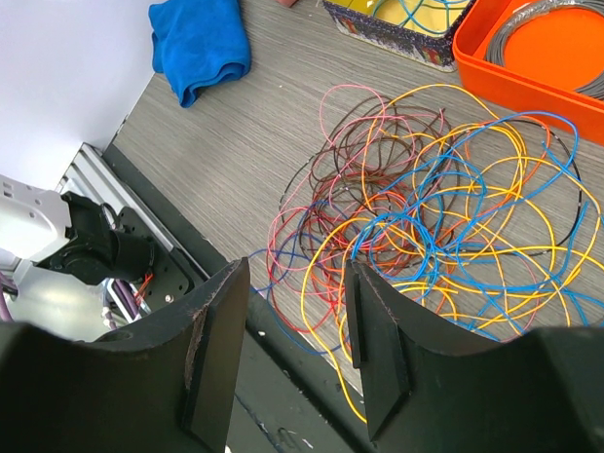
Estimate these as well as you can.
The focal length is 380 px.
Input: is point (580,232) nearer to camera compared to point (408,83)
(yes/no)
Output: yes
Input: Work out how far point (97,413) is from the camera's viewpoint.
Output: 5.0 centimeters, roughly.
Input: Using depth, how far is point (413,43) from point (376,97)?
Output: About 6.7 centimeters.
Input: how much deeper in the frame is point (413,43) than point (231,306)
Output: Depth difference is 25.3 centimeters.
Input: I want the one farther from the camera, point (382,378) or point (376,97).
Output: Point (376,97), it's more distant.
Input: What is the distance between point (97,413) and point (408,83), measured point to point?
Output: That's roughly 41.6 centimeters.
